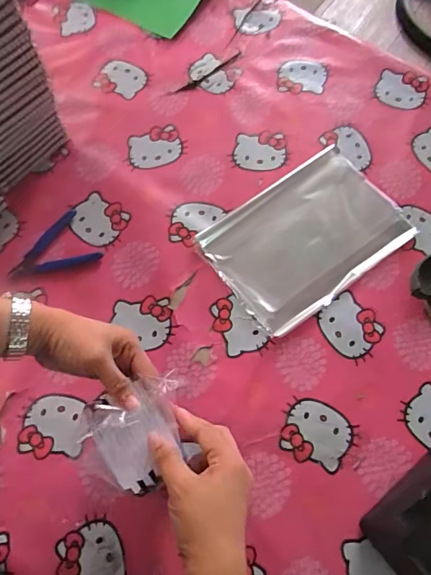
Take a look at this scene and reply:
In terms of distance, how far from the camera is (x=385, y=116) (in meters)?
0.702

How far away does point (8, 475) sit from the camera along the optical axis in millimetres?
514

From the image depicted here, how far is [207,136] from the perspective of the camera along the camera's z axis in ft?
2.261

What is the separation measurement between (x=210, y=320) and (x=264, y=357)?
3.31 inches

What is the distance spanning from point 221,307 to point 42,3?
64.1cm

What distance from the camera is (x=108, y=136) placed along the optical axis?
0.678 meters

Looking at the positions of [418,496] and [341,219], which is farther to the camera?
[341,219]

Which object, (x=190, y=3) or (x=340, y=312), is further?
(x=190, y=3)

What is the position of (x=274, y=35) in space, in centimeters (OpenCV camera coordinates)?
(10.1, -42.8, 76.1)

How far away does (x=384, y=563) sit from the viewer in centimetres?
48.4

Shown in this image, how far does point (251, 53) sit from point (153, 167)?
0.879 feet

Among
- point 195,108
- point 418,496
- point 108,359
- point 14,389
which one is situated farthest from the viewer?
point 195,108

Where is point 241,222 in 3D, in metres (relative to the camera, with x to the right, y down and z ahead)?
(0.037, -0.092, 0.630)

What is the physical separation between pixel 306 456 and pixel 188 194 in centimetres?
38.5

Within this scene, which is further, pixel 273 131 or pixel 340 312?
pixel 273 131

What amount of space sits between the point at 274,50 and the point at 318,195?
28.6 cm

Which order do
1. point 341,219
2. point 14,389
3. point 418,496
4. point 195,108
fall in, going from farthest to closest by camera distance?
1. point 195,108
2. point 341,219
3. point 14,389
4. point 418,496

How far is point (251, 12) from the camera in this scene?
77.1cm

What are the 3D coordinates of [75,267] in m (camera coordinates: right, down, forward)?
(-0.191, -0.027, 0.610)

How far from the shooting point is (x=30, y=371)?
0.550 metres

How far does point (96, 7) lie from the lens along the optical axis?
794 mm

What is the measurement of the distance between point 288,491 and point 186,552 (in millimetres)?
202

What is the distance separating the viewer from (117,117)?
69.5 cm
